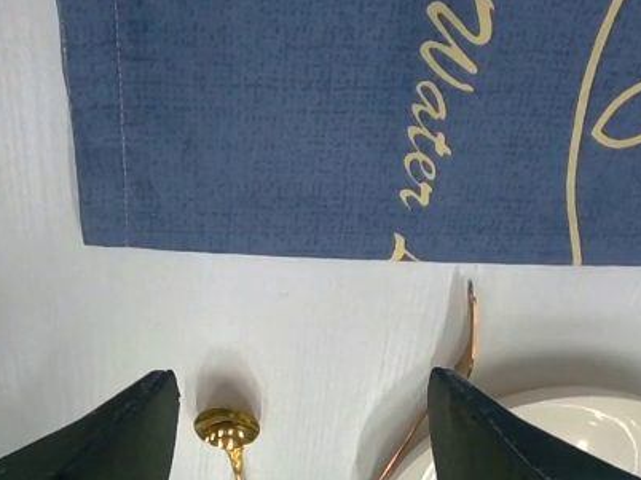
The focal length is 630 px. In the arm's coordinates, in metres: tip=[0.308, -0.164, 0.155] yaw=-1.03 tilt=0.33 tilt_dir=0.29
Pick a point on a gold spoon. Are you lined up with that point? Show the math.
Gold spoon: pixel (227, 429)
Going straight down, the gripper lands at: (277, 181)
Gap right in the image ≈ -0.030 m
Gap up in the image ≈ -0.138 m
Image right, in the arm's axes = (cos(yaw), sin(yaw)) = (cos(-1.03), sin(-1.03)) = (0.515, -0.857)
Image up, in the arm's axes = (-sin(yaw), cos(yaw)) = (0.857, 0.515)
Move = gap right × image right + gap up × image up = -0.030 × (0.515, -0.857) + (-0.138) × (0.857, 0.515) = (-0.134, -0.045) m
New position = tip + move = (0.308, -0.164) + (-0.134, -0.045) = (0.174, -0.209) m
Length of the move = √((-0.134)² + (-0.045)²) = 0.141 m
Lined up (within 0.02 m)? 0.141 ≥ 0.02, so no
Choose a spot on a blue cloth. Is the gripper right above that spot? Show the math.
Blue cloth: pixel (509, 91)
Going straight down, the gripper lands at: (277, 181)
Gap right in the image ≈ 0.095 m
Gap up in the image ≈ 0.035 m
Image right, in the arm's axes = (cos(yaw), sin(yaw)) = (cos(-1.03), sin(-1.03)) = (0.515, -0.857)
Image up, in the arm's axes = (-sin(yaw), cos(yaw)) = (0.857, 0.515)
Move = gap right × image right + gap up × image up = 0.095 × (0.515, -0.857) + 0.035 × (0.857, 0.515) = (0.079, -0.063) m
New position = tip + move = (0.308, -0.164) + (0.079, -0.063) = (0.387, -0.227) m
Length of the move = √(0.079² + (-0.063)²) = 0.101 m
Lined up (within 0.02 m)? 0.101 ≥ 0.02, so no
